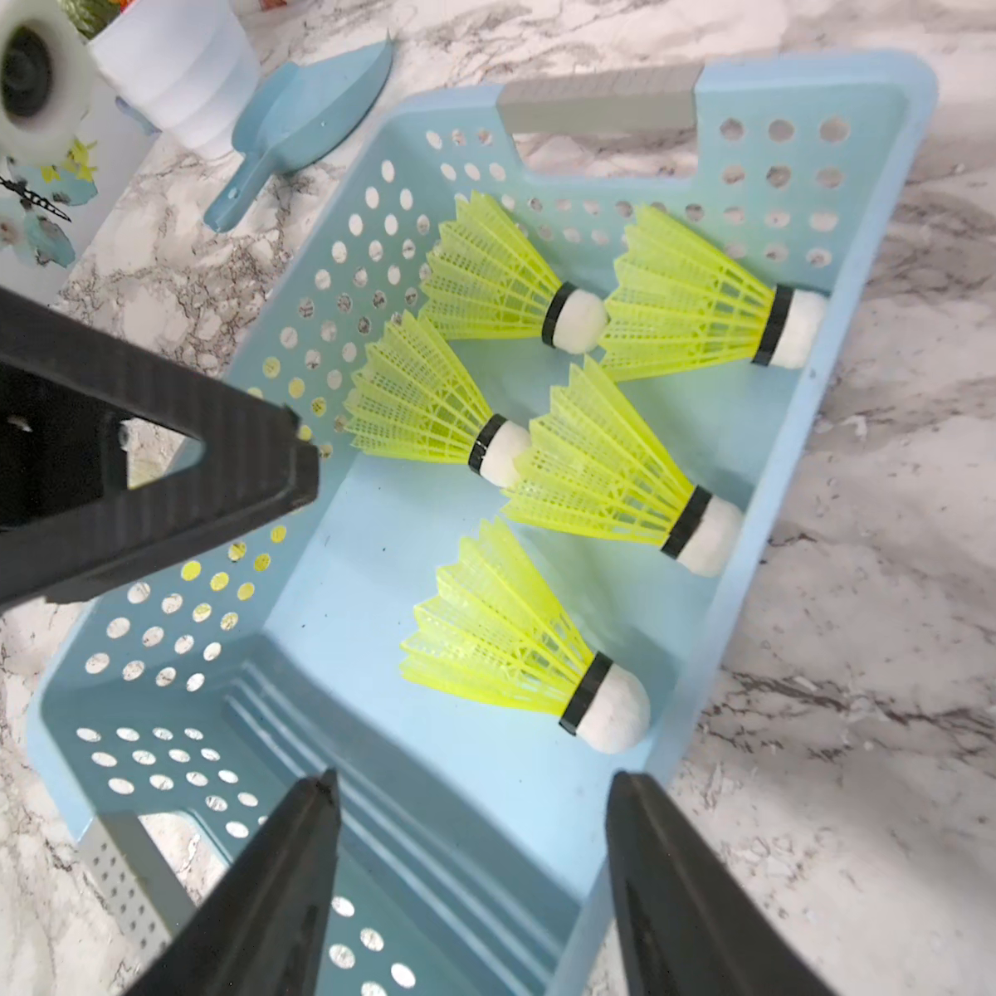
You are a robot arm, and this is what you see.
Report the depth value at the shuttlecock at pixel [493, 292]. In mm, please. Just the number.
=> 246
For a straight-on approach to the shuttlecock at pixel [493, 292], what lateral and vertical repositioning does the gripper need first? In mm, please. Just the number. Count right and down as positive.
=> [14, -53]
